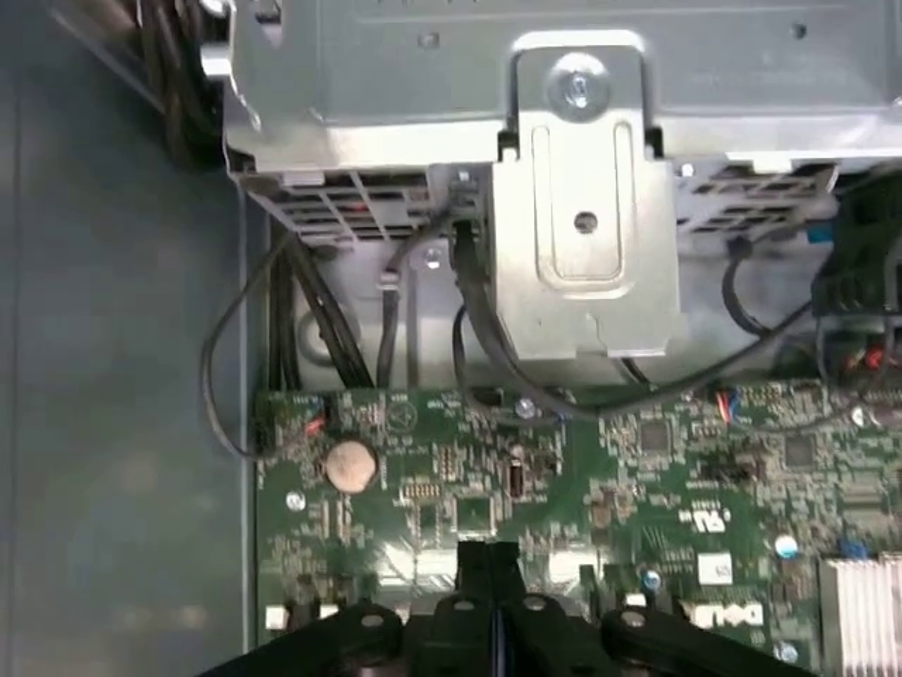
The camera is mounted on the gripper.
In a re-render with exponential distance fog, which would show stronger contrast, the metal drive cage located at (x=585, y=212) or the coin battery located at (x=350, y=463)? the metal drive cage
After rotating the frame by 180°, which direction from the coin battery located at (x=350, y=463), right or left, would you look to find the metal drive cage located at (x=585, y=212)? left
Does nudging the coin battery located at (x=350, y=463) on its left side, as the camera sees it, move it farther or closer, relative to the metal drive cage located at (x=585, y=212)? closer
